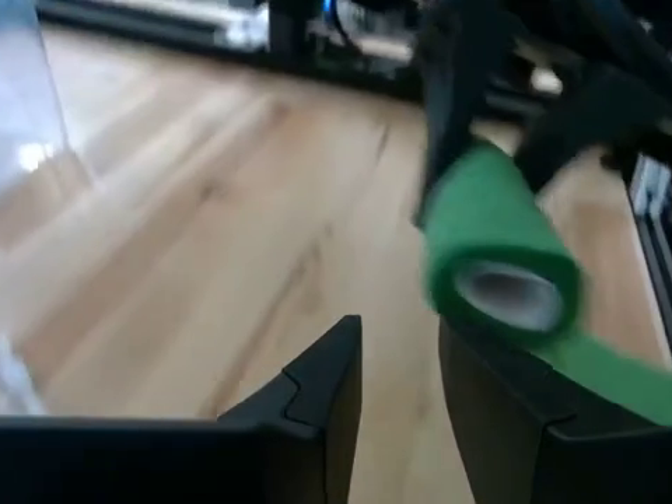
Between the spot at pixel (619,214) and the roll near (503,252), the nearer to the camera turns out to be the roll near (503,252).
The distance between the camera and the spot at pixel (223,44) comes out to 51.9 cm.
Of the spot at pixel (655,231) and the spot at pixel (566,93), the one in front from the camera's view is the spot at pixel (566,93).
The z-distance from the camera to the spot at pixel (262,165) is 38.4 cm.
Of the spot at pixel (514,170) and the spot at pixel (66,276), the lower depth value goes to the spot at pixel (514,170).
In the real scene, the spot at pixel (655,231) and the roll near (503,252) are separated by 33.0 cm, point to point.
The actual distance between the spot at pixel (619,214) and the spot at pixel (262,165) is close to 30.4 cm.
